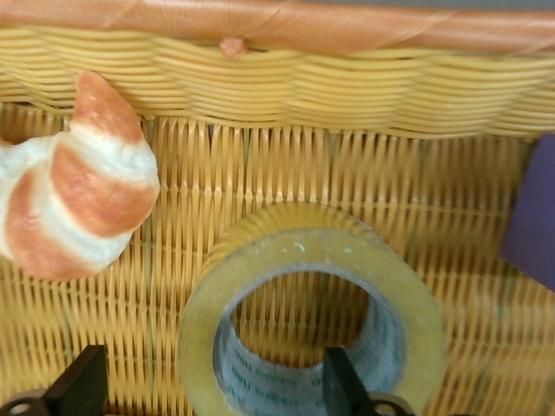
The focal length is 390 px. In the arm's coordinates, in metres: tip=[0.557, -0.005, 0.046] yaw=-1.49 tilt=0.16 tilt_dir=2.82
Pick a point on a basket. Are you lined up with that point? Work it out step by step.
Basket: pixel (397, 116)
Going straight down, the gripper lands at: (215, 369)
Error right in the picture: about 0.077 m
Error up in the picture: about 0.104 m
Picture right, in the arm's axes = (cos(yaw), sin(yaw)) = (cos(-1.49), sin(-1.49)) = (0.081, -0.997)
Picture up, in the arm's axes = (-sin(yaw), cos(yaw)) = (0.997, 0.081)
Move = error right * picture right + error up * picture up = 0.077 * (0.081, -0.997) + 0.104 * (0.997, 0.081) = (0.110, -0.068) m
Goal = tip + move = (0.557, -0.005) + (0.110, -0.068) = (0.667, -0.073) m
Length of the move = sqrt(0.110^2 + (-0.068)^2) = 0.129 m
Lined up (within 0.02 m)? 0.129 >= 0.02, so no
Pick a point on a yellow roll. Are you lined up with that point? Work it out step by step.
Yellow roll: pixel (263, 406)
Going straight down, the gripper lands at: (215, 369)
Error right in the picture: about 0.020 m
Error up in the picture: about -0.029 m
Picture right, in the arm's axes = (cos(yaw), sin(yaw)) = (cos(-1.49), sin(-1.49)) = (0.081, -0.997)
Picture up, in the arm's axes = (-sin(yaw), cos(yaw)) = (0.997, 0.081)
Move = error right * picture right + error up * picture up = 0.020 * (0.081, -0.997) + (-0.029) * (0.997, 0.081) = (-0.027, -0.022) m
Goal = tip + move = (0.557, -0.005) + (-0.027, -0.022) = (0.530, -0.027) m
Length of the move = sqrt((-0.027)^2 + (-0.022)^2) = 0.035 m
Lined up (within 0.02 m)? 0.035 >= 0.02, so no
